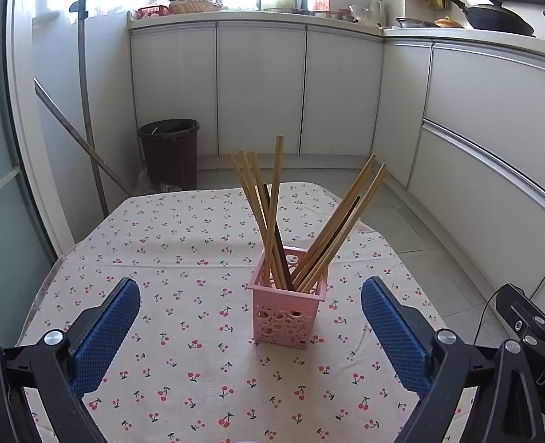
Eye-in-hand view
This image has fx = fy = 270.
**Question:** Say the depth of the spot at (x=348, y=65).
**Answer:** 1.110 meters

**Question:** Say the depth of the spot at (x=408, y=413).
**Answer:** 0.228 meters

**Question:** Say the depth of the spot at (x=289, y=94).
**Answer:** 1.169 meters

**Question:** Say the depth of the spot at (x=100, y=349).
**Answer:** 0.069 meters

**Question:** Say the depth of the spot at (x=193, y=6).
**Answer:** 0.942 meters

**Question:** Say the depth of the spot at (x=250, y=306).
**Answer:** 0.368 meters

